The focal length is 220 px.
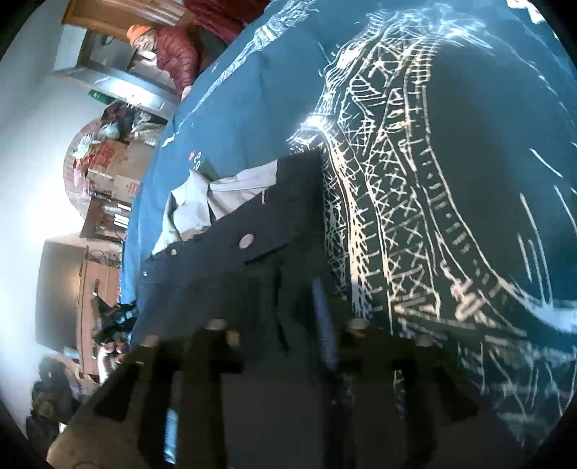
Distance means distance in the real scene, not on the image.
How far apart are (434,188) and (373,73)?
100mm

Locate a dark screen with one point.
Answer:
(58, 289)

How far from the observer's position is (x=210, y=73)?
69.6cm

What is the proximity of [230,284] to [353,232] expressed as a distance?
4.38 inches

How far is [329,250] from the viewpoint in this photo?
0.507 feet

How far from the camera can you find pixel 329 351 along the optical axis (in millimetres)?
69

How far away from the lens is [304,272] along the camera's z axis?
147 mm

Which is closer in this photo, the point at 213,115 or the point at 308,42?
the point at 308,42

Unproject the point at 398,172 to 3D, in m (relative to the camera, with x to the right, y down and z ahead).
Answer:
(0.068, -0.034, 0.118)

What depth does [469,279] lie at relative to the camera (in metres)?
0.074

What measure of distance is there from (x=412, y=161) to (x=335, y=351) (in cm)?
10.8

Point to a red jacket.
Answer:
[173, 47]

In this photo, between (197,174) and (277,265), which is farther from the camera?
(197,174)

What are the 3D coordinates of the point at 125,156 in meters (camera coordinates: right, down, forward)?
(-1.351, -0.624, 1.454)

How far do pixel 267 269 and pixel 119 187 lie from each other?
188.4 centimetres

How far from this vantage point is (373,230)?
0.427 feet

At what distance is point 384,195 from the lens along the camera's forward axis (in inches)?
4.97

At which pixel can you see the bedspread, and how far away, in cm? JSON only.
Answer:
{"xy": [252, 108], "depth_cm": 26.8}

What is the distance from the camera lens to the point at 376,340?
69 millimetres

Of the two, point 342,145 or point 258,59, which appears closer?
point 342,145
